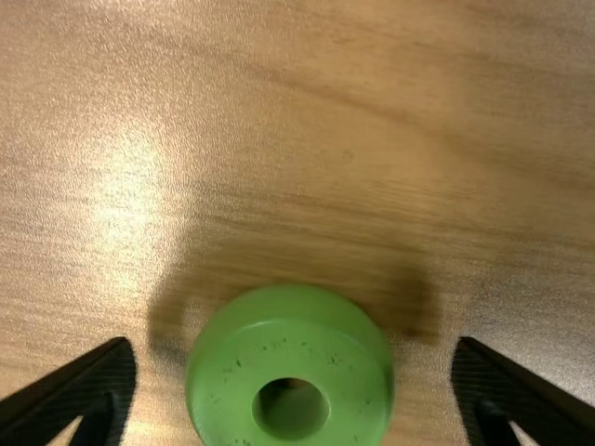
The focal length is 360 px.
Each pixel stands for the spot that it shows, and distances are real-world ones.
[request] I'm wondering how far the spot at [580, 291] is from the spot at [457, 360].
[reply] 4.0 cm
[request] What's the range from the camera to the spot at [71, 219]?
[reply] 9.5 cm
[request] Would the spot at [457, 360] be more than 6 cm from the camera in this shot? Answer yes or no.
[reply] Yes
